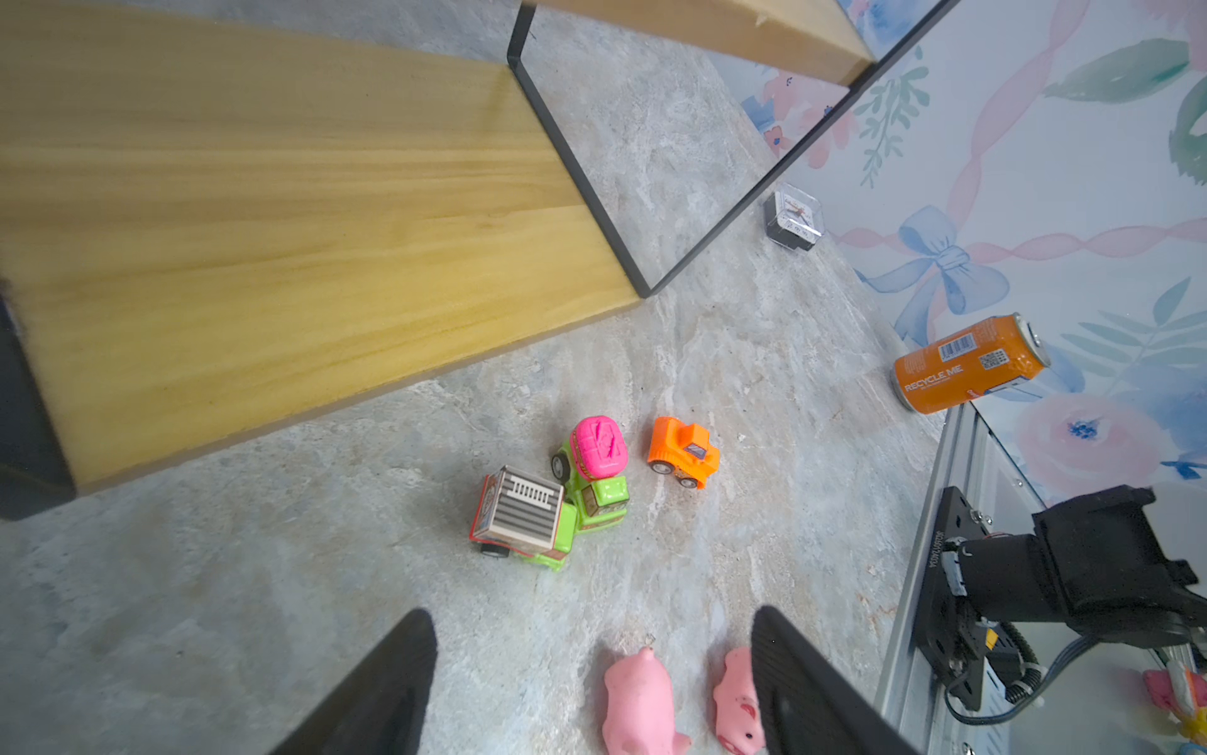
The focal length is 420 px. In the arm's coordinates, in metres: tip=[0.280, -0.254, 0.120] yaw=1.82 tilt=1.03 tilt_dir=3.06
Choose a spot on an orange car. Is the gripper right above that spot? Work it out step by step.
Orange car: pixel (681, 452)
Spot straight below the gripper: (467, 629)
Offset right in the picture ≈ 0.109 m
Offset up in the picture ≈ 0.085 m
Picture right, in the arm's axes = (cos(yaw), sin(yaw)) = (cos(1.82), sin(1.82)) = (-0.247, 0.969)
Picture up, in the arm's axes = (-sin(yaw), cos(yaw)) = (-0.969, -0.247)
Move = offset right × picture right + offset up × picture up = 0.109 × (-0.247, 0.969) + 0.085 × (-0.969, -0.247) = (-0.109, 0.085) m
New position = tip + move = (0.280, -0.254) + (-0.109, 0.085) = (0.171, -0.169) m
Distance to move = √((-0.109)² + 0.085²) = 0.138 m
Lined up (within 0.02 m)? 0.138 ≥ 0.02, so no
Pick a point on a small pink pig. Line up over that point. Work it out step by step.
Small pink pig: pixel (639, 725)
Spot straight below the gripper: (467, 629)
Offset right in the picture ≈ 0.072 m
Offset up in the picture ≈ -0.035 m
Picture right, in the arm's axes = (cos(yaw), sin(yaw)) = (cos(1.82), sin(1.82)) = (-0.247, 0.969)
Picture up, in the arm's axes = (-sin(yaw), cos(yaw)) = (-0.969, -0.247)
Move = offset right × picture right + offset up × picture up = 0.072 × (-0.247, 0.969) + (-0.035) × (-0.969, -0.247) = (0.016, 0.078) m
New position = tip + move = (0.280, -0.254) + (0.016, 0.078) = (0.296, -0.176) m
Distance to move = √(0.016² + 0.078²) = 0.080 m
Lined up already (within 0.02 m)? 0.080 ≥ 0.02, so no
